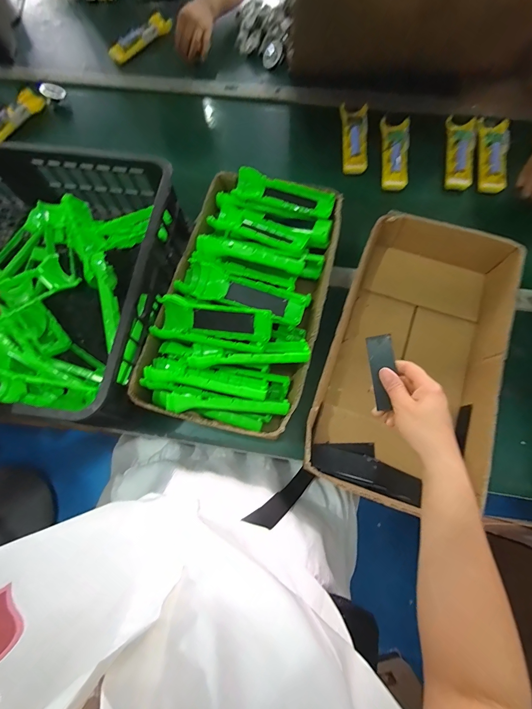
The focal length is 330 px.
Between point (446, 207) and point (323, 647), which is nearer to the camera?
point (323, 647)

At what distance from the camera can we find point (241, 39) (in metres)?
0.795

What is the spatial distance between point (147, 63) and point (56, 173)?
53.3 cm

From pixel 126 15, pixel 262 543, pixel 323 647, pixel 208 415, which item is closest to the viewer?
pixel 323 647

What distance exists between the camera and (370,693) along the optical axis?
0.204 meters

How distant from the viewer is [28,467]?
1.279 meters

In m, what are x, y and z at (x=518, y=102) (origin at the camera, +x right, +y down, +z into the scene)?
(0.540, -0.539, 0.695)

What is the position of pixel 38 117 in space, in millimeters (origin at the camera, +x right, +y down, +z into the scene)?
(-521, -544, 746)

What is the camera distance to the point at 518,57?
2.376 feet

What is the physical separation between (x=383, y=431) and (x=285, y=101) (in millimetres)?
747

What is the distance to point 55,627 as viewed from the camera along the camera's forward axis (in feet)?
0.646

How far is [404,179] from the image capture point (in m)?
0.638

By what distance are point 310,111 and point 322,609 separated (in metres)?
0.844

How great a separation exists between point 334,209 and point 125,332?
38.1cm

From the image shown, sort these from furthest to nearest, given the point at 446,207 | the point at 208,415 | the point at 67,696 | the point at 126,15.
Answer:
1. the point at 126,15
2. the point at 446,207
3. the point at 208,415
4. the point at 67,696

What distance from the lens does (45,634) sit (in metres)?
0.193

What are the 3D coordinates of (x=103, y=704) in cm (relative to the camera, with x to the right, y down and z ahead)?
(-7.4, 16.0, 14.9)

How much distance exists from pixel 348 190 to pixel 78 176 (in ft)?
1.802

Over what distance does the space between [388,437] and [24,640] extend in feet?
1.406

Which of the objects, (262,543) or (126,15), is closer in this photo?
(262,543)

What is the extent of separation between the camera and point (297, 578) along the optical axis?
323 mm

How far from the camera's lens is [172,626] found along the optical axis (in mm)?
203

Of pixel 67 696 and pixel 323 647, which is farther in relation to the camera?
pixel 323 647
